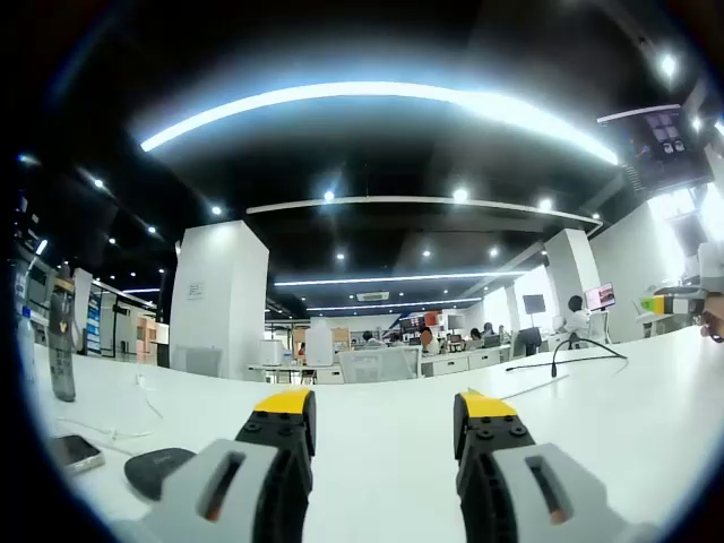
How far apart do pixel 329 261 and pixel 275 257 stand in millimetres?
1174

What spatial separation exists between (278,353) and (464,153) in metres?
3.085

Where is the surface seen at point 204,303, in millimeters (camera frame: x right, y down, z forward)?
(-2085, 300, 2253)

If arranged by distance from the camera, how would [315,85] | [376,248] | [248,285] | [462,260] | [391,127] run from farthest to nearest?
[462,260] → [376,248] → [248,285] → [391,127] → [315,85]

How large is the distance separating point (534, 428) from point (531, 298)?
13.580 feet

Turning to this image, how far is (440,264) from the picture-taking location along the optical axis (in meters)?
5.566

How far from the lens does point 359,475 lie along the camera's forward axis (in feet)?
0.699

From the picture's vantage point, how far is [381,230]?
4.077 metres

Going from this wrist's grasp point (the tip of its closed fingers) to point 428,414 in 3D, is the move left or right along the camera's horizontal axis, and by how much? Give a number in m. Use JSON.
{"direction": "right", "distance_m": 0.105}

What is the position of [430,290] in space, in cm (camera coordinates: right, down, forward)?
(123.6, 29.2, 581.5)

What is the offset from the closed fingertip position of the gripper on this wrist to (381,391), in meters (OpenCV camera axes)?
(0.007, 0.339, 0.630)

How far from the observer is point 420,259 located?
5.266m

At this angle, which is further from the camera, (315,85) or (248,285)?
(248,285)

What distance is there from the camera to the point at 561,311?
361.8 centimetres

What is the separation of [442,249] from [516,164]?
257.7cm

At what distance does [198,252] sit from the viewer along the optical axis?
2.434 meters

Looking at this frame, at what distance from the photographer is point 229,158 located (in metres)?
2.098

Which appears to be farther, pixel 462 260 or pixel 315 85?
pixel 462 260

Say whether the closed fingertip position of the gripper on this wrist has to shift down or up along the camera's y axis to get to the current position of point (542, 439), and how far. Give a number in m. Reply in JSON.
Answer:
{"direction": "down", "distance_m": 0.163}

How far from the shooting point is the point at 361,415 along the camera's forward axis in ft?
1.564

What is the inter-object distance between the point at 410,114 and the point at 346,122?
624 millimetres

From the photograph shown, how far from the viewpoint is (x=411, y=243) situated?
4573 millimetres

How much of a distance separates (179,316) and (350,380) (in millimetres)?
2595

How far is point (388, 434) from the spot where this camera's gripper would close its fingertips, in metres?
0.315

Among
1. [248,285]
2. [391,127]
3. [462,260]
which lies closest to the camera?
[391,127]

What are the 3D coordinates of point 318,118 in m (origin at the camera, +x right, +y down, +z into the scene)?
(-0.597, -1.542, 1.871)

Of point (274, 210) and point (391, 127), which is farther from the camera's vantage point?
point (274, 210)
